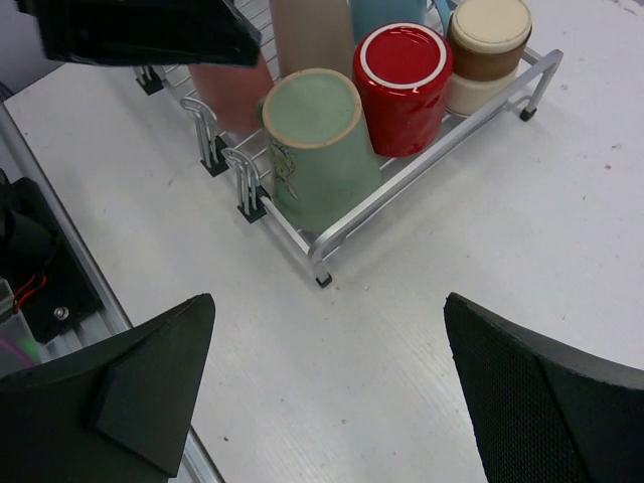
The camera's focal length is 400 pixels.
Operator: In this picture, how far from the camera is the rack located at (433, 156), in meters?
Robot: 0.332
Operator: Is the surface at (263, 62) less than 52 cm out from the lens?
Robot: yes
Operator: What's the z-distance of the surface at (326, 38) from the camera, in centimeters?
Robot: 36.5
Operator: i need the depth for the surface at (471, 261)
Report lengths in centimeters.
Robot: 39.3
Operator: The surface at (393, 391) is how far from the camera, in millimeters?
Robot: 359
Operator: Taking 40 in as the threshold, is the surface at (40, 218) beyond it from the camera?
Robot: no
